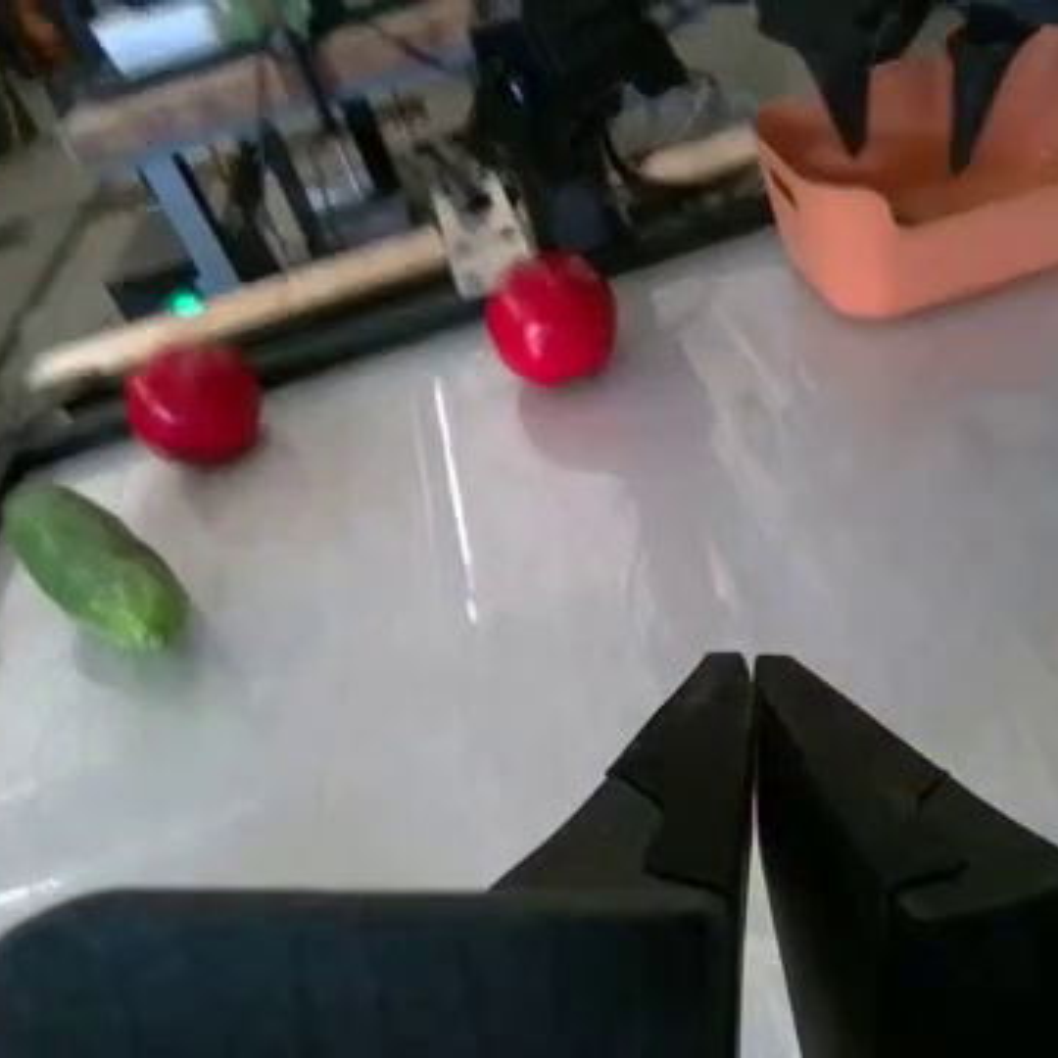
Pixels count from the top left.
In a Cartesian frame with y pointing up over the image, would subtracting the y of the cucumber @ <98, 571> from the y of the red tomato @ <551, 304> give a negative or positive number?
Positive.

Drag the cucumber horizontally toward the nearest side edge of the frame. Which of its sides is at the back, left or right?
Right.

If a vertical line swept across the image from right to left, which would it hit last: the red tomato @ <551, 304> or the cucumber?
The cucumber.

